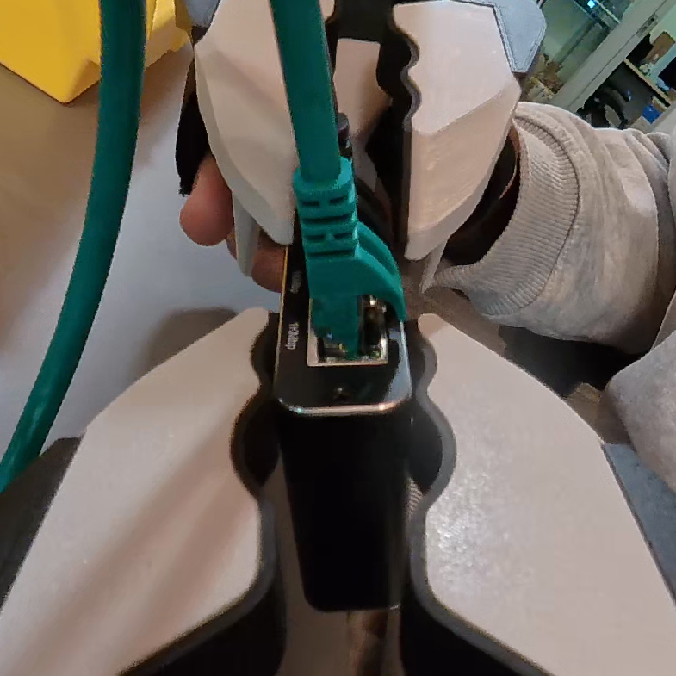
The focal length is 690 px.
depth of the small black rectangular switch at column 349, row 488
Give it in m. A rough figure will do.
0.11

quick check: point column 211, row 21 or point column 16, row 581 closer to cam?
point column 16, row 581

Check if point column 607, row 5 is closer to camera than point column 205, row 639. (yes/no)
no

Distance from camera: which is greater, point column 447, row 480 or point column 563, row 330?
point column 563, row 330

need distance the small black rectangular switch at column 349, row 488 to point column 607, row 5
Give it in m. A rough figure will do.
5.63

